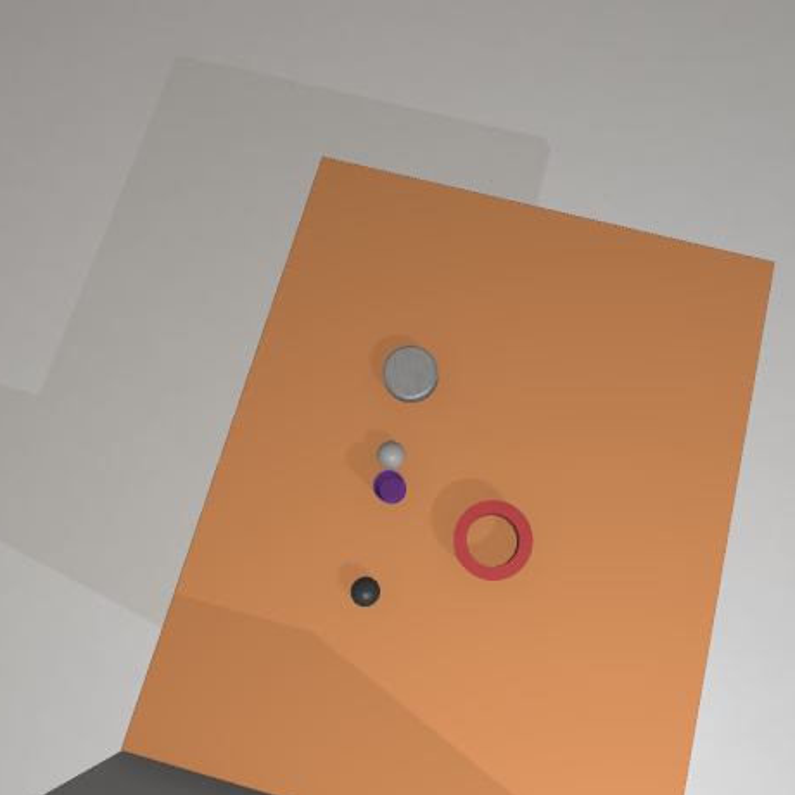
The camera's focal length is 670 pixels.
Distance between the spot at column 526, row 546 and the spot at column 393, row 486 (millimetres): 219
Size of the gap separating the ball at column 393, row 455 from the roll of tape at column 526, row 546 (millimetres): 119
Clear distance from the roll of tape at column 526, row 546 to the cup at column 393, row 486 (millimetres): 87
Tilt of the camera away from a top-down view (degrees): 15
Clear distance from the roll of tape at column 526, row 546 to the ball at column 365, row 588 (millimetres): 120
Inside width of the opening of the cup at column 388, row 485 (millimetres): 42
